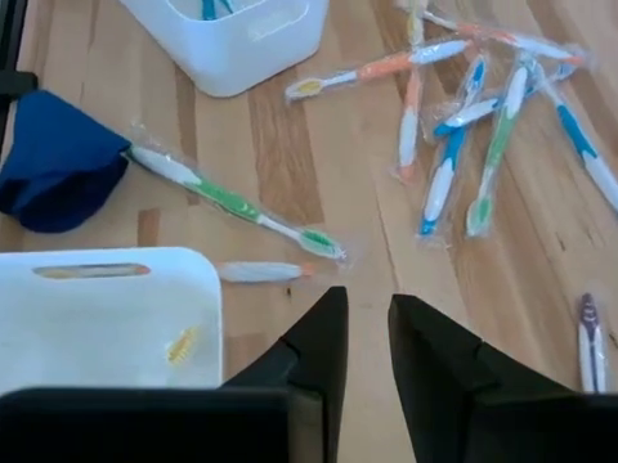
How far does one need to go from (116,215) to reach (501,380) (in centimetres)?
29.8

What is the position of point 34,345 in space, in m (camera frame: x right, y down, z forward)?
(-0.167, 0.069, 0.261)

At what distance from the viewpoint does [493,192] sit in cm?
33.1

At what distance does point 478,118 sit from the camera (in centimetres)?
35.5

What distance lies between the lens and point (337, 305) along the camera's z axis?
92 mm

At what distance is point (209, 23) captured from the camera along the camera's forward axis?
0.288 metres

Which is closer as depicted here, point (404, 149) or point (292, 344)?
point (292, 344)

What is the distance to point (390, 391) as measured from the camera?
0.263 meters

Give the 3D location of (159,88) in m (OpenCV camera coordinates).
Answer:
(-0.126, -0.121, 0.358)

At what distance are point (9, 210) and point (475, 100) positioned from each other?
363 mm

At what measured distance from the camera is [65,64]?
1.193 ft

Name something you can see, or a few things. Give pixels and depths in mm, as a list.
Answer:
- orange toothbrush (92, 272): 230 mm

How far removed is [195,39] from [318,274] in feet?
0.615

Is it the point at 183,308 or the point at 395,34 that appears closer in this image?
the point at 183,308

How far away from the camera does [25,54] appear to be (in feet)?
1.201

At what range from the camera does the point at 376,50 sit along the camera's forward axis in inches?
15.45

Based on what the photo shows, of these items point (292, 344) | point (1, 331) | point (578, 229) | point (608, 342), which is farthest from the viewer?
point (578, 229)

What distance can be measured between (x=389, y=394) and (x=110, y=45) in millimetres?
367
